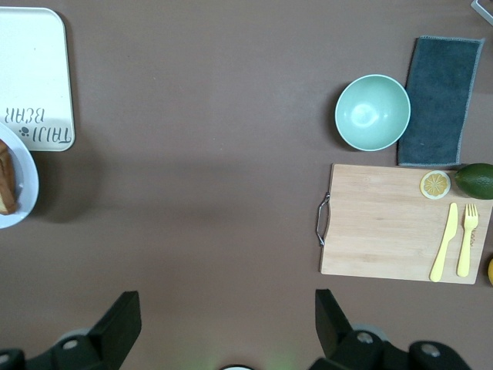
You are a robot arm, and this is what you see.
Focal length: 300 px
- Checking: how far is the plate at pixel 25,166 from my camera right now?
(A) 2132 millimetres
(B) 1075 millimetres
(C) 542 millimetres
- (C) 542 millimetres
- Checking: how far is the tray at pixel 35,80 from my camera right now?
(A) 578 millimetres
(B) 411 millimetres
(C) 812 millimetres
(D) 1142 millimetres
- (A) 578 millimetres
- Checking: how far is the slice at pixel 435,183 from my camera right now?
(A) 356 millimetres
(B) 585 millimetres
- (B) 585 millimetres
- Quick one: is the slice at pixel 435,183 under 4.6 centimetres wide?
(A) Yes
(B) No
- (B) No
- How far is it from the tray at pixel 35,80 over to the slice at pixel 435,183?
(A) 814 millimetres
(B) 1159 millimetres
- (A) 814 millimetres
